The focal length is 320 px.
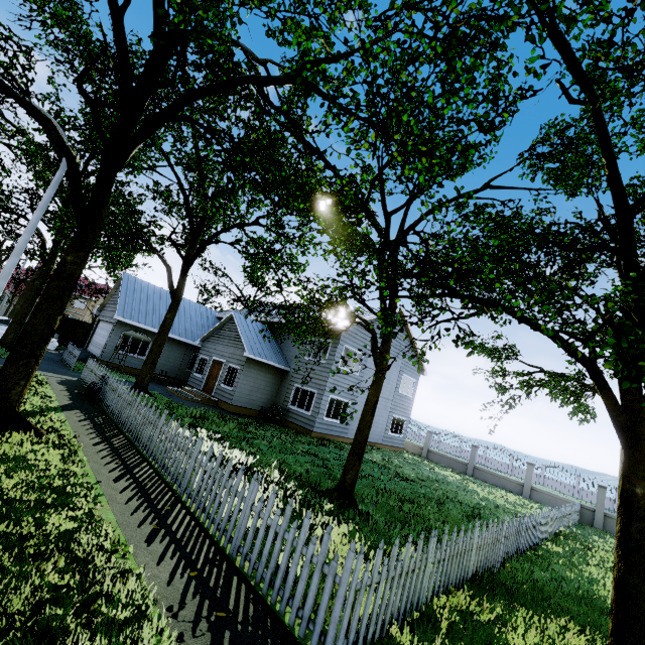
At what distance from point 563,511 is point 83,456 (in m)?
17.7

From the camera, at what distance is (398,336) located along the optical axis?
74.6 ft

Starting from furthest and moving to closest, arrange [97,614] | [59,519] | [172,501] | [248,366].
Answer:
[248,366]
[172,501]
[59,519]
[97,614]

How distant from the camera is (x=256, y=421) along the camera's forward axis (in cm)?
1736

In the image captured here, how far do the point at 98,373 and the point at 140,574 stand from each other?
11495 millimetres

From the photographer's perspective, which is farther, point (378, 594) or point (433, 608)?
point (433, 608)

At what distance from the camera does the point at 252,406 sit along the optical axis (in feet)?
62.6

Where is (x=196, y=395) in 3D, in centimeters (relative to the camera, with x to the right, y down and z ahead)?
(-746, 431, 1902)

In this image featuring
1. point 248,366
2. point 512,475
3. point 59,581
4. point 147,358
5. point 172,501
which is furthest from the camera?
point 512,475

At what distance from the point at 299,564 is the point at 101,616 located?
2590 mm

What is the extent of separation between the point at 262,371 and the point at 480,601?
50.8 feet

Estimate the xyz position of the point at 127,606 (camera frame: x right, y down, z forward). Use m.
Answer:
(-2.03, 2.96, 3.37)

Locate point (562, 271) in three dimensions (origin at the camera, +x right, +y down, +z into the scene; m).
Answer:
(5.26, -1.11, 7.05)

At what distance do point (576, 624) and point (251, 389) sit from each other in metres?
15.9

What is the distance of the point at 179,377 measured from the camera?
79.2 ft

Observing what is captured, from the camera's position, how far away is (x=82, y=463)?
6.30m

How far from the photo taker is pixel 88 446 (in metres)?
7.17

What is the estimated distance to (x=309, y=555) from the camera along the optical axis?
13.0 ft

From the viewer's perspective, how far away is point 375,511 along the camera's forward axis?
27.3ft

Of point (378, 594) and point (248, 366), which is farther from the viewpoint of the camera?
point (248, 366)

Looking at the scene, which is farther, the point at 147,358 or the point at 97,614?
the point at 147,358

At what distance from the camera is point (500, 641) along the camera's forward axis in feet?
15.0

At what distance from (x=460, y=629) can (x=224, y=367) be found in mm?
17275
